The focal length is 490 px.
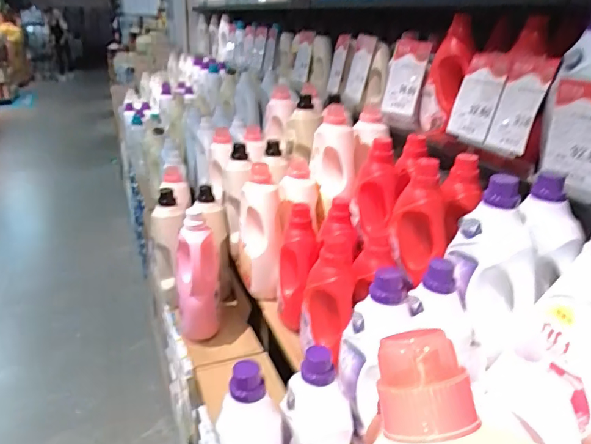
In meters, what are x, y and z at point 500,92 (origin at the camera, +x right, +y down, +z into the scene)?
(0.551, -0.347, 1.306)

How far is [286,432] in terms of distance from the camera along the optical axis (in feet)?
2.948

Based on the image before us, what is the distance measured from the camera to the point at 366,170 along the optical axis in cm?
139.5

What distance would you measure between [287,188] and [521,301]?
842 millimetres

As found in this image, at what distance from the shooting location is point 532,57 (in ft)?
4.040

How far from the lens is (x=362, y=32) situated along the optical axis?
7.159 feet

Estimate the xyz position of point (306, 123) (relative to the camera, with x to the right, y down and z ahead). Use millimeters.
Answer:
(43, -379, 1869)

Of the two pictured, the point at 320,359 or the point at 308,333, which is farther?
the point at 308,333

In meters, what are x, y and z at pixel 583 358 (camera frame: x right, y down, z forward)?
(0.436, 0.206, 0.736)

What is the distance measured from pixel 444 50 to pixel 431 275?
93.8 centimetres

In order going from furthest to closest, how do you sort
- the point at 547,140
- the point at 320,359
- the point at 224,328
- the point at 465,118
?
the point at 224,328, the point at 465,118, the point at 547,140, the point at 320,359

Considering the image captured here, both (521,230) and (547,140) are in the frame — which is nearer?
(521,230)

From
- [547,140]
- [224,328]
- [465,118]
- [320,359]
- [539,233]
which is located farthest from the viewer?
[224,328]

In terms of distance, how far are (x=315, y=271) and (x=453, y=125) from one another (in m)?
0.644

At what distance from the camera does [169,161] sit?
231.5cm

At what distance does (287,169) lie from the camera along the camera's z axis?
1.580 m

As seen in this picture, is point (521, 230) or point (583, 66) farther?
point (583, 66)

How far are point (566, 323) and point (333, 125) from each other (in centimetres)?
96.4

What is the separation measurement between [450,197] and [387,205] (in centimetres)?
17.1

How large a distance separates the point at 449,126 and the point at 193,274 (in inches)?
35.26

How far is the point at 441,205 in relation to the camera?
3.715ft

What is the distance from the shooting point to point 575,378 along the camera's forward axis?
74.6cm

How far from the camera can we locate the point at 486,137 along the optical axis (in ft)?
4.328
